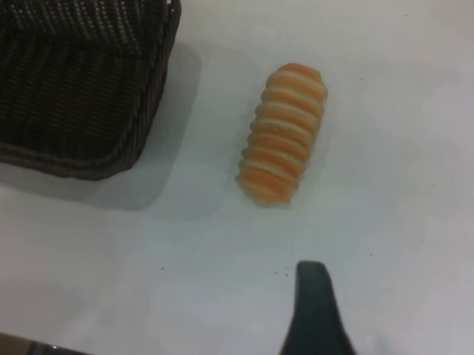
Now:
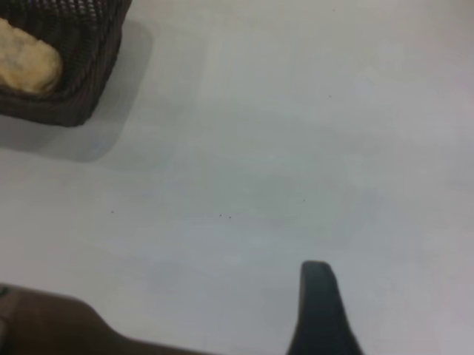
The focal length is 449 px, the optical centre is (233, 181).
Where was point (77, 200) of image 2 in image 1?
[128, 254]
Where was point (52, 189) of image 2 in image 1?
[102, 241]
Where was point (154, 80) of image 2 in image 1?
[202, 112]
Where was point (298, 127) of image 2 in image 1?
[363, 163]
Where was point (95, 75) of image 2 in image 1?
[138, 131]
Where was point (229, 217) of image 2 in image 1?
[286, 273]
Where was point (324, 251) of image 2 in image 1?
[392, 314]
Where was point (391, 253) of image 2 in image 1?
[471, 317]
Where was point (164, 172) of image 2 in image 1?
[215, 220]
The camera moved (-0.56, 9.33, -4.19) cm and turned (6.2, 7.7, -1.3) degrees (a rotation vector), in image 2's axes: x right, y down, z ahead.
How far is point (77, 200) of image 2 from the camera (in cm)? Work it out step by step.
Match in image 1: (128, 254)
Lens distortion: small
Without the rotation = (128, 254) rotated by (-6.2, -7.7, 1.3) degrees = (56, 306)
Disparity in y = 306 - 200 = 106 px
Pixels from centre = 306 - 181 = 125 px
Depth = (focal length * move down - pixels from centre * move ahead) / disparity = (449 * 9.33 - 125 * (-4.19)) / 106 = (4189.17 - (-523.75)) / 106 = 4712.92 / 106 = 44.5 cm
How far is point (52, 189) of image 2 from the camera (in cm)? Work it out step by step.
Match in image 1: (102, 241)
Lens distortion: small
Without the rotation = (102, 241) rotated by (-6.2, -7.7, 1.3) degrees = (28, 292)
Disparity in y = 292 - 189 = 103 px
Pixels from centre = 292 - 181 = 111 px
Depth = (focal length * move down - pixels from centre * move ahead) / disparity = (449 * 9.33 - 111 * (-4.19)) / 103 = (4189.17 - (-465.09)) / 103 = 4654.26 / 103 = 45.2 cm
